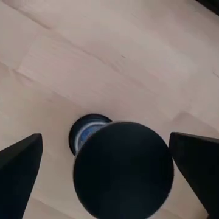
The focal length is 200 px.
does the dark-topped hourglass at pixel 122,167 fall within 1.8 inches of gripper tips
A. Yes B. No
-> A. Yes
